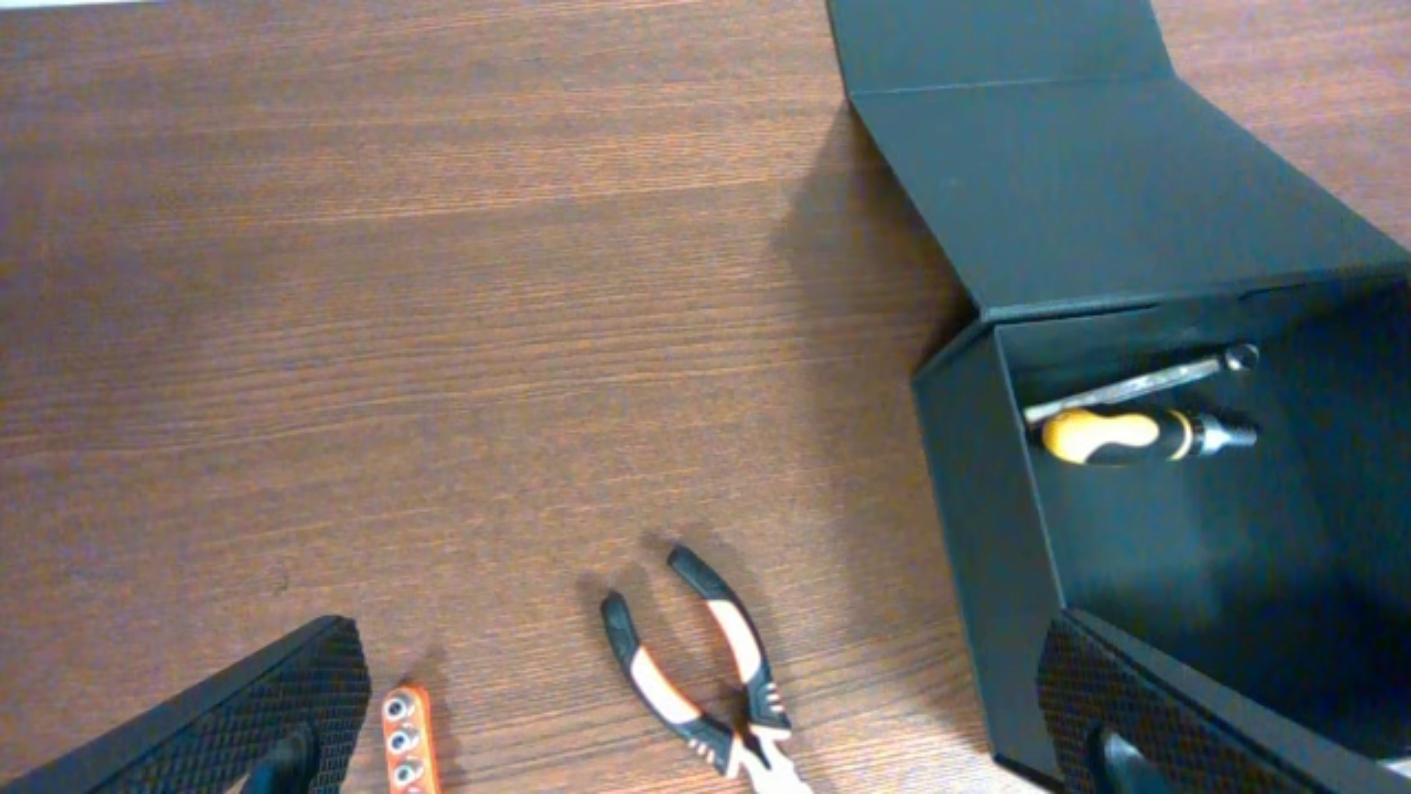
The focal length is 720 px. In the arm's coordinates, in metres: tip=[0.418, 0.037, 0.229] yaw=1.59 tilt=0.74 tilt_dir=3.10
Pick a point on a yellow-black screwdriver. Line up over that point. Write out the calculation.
Yellow-black screwdriver: at (1094, 437)
Where the gripper would land: (673, 616)
Error right in the picture ≈ 0.193 m
Error up in the picture ≈ 0.081 m
Picture right, in the arm's axes = (cos(yaw), sin(yaw)) = (cos(1.59), sin(1.59)) = (-0.019, 1.000)
Picture up, in the arm's axes = (-sin(yaw), cos(yaw)) = (-1.000, -0.019)
Move = error right × picture right + error up × picture up = 0.193 × (-0.019, 1.000) + 0.081 × (-1.000, -0.019) = (-0.085, 0.191) m
Goal = tip + move = (0.418, 0.037) + (-0.085, 0.191) = (0.333, 0.228) m
Length of the move = √((-0.085)² + 0.191²) = 0.209 m
Already lined up (within 0.02 m)? 0.209 ≥ 0.02, so no
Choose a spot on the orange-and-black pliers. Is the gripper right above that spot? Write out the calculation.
Orange-and-black pliers: at (733, 748)
Where the gripper would land: (673, 616)
Error right in the picture ≈ 0.026 m
Error up in the picture ≈ -0.053 m
Picture right, in the arm's axes = (cos(yaw), sin(yaw)) = (cos(1.59), sin(1.59)) = (-0.019, 1.000)
Picture up, in the arm's axes = (-sin(yaw), cos(yaw)) = (-1.000, -0.019)
Move = error right × picture right + error up × picture up = 0.026 × (-0.019, 1.000) + (-0.053) × (-1.000, -0.019) = (0.053, 0.027) m
Goal = tip + move = (0.418, 0.037) + (0.053, 0.027) = (0.471, 0.064) m
Length of the move = √(0.053² + 0.027²) = 0.059 m
Lined up (within 0.02 m)? 0.059 ≥ 0.02, so no
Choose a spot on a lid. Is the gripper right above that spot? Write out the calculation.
Lid: at (1105, 199)
Where the gripper would land: (673, 616)
Error right in the picture ≈ 0.202 m
Error up in the picture ≈ 0.193 m
Picture right, in the arm's axes = (cos(yaw), sin(yaw)) = (cos(1.59), sin(1.59)) = (-0.019, 1.000)
Picture up, in the arm's axes = (-sin(yaw), cos(yaw)) = (-1.000, -0.019)
Move = error right × picture right + error up × picture up = 0.202 × (-0.019, 1.000) + 0.193 × (-1.000, -0.019) = (-0.197, 0.198) m
Goal = tip + move = (0.418, 0.037) + (-0.197, 0.198) = (0.221, 0.235) m
Length of the move = √((-0.197)² + 0.198²) = 0.279 m
Lined up (within 0.02 m)? 0.279 ≥ 0.02, so no
